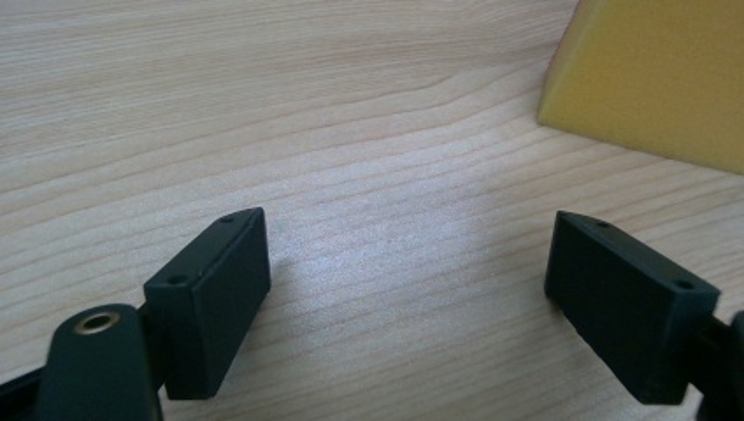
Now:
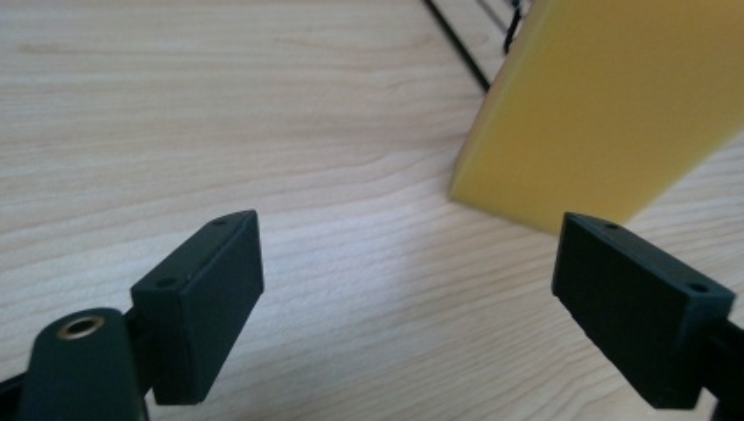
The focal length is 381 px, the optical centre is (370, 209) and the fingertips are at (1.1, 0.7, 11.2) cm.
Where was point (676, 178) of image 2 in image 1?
out of view
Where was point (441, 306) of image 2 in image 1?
[534, 255]
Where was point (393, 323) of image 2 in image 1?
[473, 279]
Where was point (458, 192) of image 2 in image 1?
[549, 119]
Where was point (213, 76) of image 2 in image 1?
[246, 2]
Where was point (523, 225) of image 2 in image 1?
[644, 151]
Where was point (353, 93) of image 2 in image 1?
[410, 6]
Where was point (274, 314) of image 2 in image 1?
[323, 269]
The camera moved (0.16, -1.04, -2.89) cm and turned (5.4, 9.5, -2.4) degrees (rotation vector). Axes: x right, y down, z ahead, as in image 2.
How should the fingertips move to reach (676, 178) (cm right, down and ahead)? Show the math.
Same point in image 1: out of view, so can't triangulate
Estimated depth: about 12.9 cm
Right of the camera = (x - centre x) * depth / focal length = (676 - 370) * 12.9 / 381 = 10.4 cm
Down from the camera = (y - centre y) * depth / focal length = (178 - 209) * 12.9 / 381 = -1.0 cm
Offset = (right, down, depth) - fingertips = (10.4, -1.0, 12.9) - (1.1, 0.7, 11.2) = (9.3, -1.7, 1.7) cm
If I closed now, would that point be between the fingertips? no
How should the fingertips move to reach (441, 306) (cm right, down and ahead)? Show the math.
Same point in image 1: (534, 255)
Lens distortion: small
With the camera's turn undone = (534, 255) rotated by (-5.4, -9.5, 2.4) degrees = (463, 294)
Disparity in x = 463 - 441 = 22 px
Pixels from centre = 463 - 370 = 93 px
Depth = (focal length * move right - pixels from centre * move ahead) / disparity = (381 * 0.16 - 93 * (-2.89)) / 22 = (60.96 - (-268.77)) / 22 = 329.73 / 22 = 15.0 cm
Right of the camera = (x - centre x) * depth / focal length = (441 - 370) * 15.0 / 381 = 2.8 cm
Down from the camera = (y - centre y) * depth / focal length = (306 - 209) * 15.0 / 381 = 3.8 cm
Offset = (right, down, depth) - fingertips = (2.8, 3.8, 15.0) - (1.1, 0.7, 11.2) = (1.7, 3.1, 3.8) cm
If I closed now, would that point be between the fingertips? no
